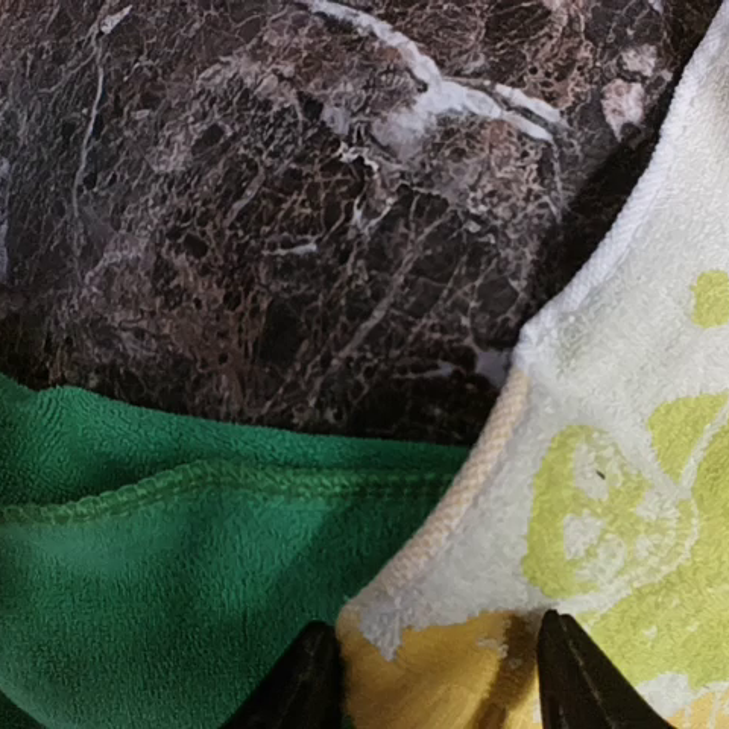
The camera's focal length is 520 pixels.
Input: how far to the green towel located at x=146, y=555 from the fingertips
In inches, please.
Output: 2.4 inches
